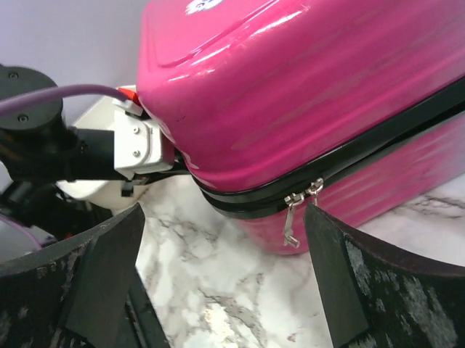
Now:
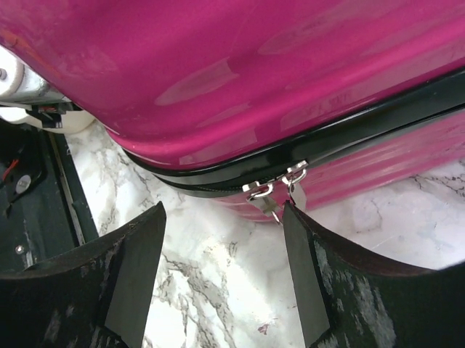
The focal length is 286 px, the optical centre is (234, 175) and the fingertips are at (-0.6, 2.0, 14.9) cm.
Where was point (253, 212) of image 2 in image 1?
[277, 241]
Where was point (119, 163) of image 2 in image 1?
[160, 226]
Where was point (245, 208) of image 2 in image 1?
[272, 236]
